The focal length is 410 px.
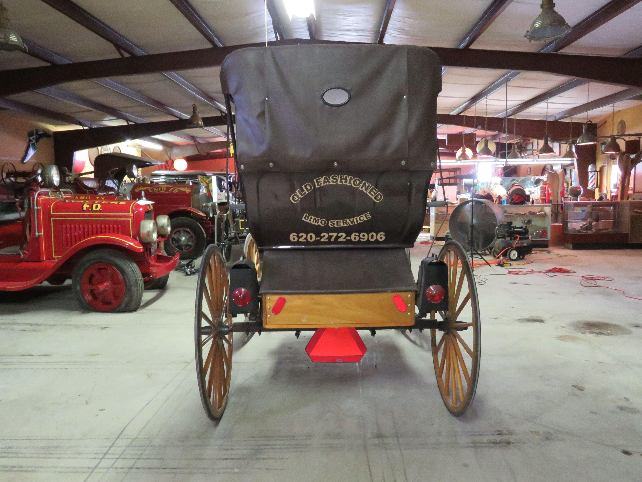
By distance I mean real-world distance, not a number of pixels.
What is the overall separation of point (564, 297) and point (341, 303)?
3922mm

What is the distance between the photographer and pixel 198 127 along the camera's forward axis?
11.2 m

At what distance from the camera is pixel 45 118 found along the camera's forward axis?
440 inches

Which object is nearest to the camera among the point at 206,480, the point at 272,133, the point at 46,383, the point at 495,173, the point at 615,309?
the point at 206,480

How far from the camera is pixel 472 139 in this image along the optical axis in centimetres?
1660

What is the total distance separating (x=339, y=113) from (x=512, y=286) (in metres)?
4.43

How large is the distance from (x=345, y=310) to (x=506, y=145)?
36.7ft

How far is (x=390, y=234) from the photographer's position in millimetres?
2486

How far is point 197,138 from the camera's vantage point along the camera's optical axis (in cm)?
1752

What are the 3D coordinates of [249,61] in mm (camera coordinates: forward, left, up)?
(2125, 372, 938)

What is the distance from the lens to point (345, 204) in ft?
7.72

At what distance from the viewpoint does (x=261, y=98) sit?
7.05 feet

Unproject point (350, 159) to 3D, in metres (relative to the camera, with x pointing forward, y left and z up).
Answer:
(2.19, -0.16, 0.43)

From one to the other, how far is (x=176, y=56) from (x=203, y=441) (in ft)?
23.3

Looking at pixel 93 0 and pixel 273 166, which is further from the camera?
pixel 93 0

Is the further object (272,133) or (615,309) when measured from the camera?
(615,309)

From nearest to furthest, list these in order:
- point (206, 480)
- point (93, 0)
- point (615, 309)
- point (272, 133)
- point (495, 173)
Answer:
point (206, 480), point (272, 133), point (615, 309), point (93, 0), point (495, 173)

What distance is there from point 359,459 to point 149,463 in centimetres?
97

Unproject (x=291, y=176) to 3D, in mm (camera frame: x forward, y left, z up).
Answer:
(2289, 167, 361)

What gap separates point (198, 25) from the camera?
6266 millimetres

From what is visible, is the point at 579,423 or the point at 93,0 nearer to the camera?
the point at 579,423

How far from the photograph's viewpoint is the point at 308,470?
5.98 feet

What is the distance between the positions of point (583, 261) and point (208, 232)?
718cm
